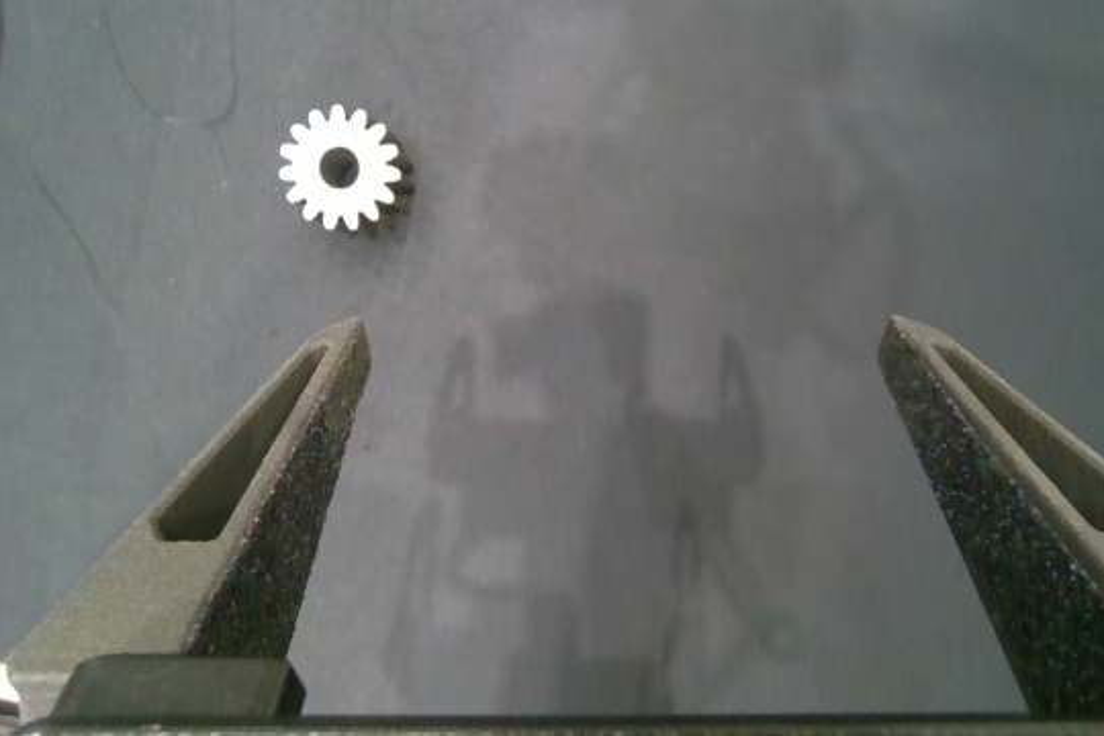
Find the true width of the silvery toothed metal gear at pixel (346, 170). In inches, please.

1.6

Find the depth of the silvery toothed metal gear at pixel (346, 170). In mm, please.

245

